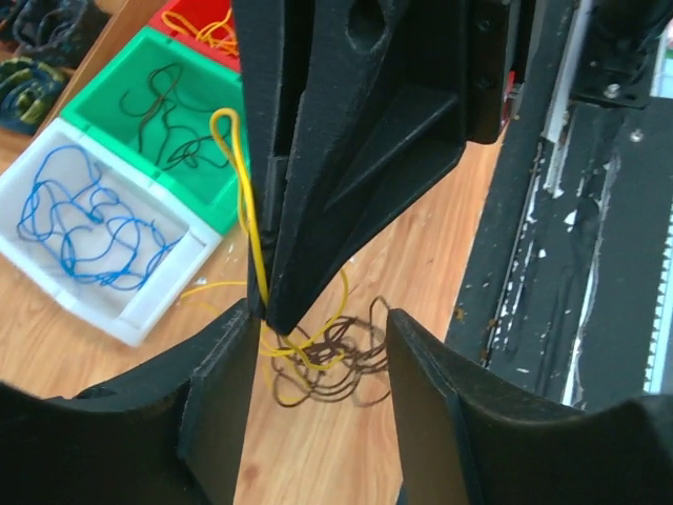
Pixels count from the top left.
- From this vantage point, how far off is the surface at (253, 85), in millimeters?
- Around 103 mm.
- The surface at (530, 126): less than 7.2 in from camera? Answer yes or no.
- No.
